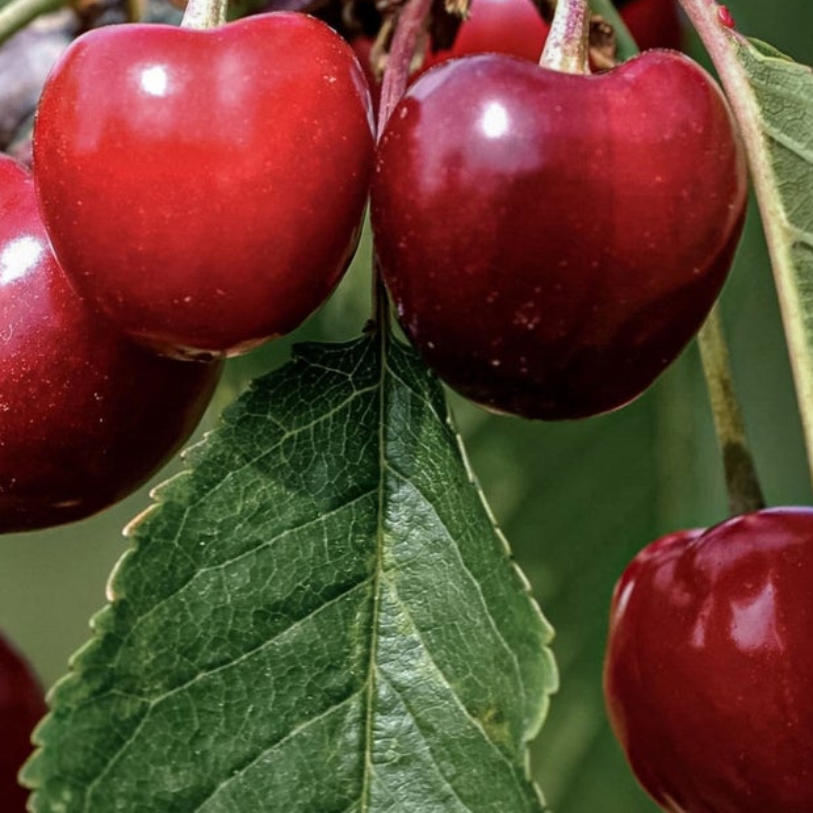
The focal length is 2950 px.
Depth to the red cherry near (558, 225), please. Report lengths in mm. Leave out the unit.
164
How far off is the point at (582, 367) from the dark red cherry near (4, 361), in mm? Leave out the unit.
35
If you measured straight from the red cherry near (558, 225) to the green cherry stem near (13, 21) with a ruler, what would you get, in mm? Leave out the unit.
56
Next: the dark red cherry near (4, 361) or the green cherry stem near (13, 21), which is closer to the camera?
dark red cherry
